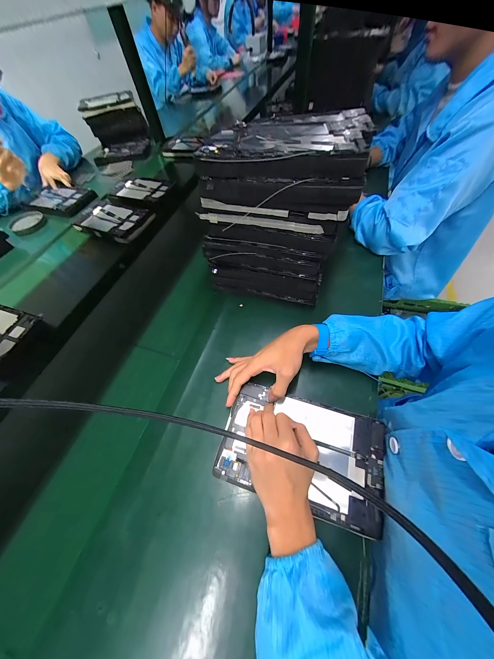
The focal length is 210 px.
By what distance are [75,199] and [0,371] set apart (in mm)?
652

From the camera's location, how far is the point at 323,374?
0.430 m

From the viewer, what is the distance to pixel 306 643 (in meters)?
0.201

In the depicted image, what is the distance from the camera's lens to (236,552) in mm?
301

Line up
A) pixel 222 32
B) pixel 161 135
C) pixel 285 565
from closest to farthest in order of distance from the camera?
pixel 285 565 → pixel 161 135 → pixel 222 32

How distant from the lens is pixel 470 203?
494 millimetres

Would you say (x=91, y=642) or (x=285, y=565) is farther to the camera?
(x=91, y=642)

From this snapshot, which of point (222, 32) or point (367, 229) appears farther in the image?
point (222, 32)

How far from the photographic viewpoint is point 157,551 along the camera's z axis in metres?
0.312

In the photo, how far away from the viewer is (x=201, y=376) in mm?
439

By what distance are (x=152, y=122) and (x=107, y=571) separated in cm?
143.1

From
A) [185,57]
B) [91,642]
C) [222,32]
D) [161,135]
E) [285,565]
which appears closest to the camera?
[285,565]

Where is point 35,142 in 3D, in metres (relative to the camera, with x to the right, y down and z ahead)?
(-0.848, -0.749, 0.853)

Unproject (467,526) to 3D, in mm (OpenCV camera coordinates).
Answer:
(170, 152, 164)

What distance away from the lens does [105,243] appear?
0.679 meters

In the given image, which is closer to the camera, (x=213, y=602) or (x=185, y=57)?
(x=213, y=602)

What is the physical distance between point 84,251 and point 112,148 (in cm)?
62.8

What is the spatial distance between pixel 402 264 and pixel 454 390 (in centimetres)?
58.2

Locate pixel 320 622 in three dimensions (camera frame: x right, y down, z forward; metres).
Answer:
(0.073, 0.288, 0.209)

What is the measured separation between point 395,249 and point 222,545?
0.697 metres

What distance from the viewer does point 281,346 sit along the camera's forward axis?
36.9 centimetres

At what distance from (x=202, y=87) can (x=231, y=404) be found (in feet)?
6.543

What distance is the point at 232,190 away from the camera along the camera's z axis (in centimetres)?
33.1
